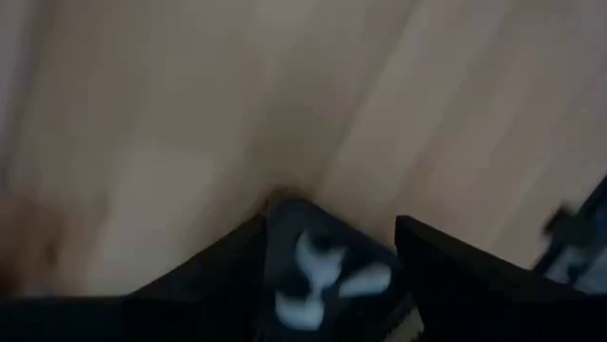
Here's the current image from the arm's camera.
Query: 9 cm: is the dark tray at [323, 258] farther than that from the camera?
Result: yes
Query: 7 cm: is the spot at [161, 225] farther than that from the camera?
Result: yes
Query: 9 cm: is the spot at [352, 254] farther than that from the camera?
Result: yes
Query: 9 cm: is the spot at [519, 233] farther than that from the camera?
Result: yes
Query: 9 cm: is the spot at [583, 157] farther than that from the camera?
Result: yes
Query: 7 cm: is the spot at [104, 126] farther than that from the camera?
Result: yes
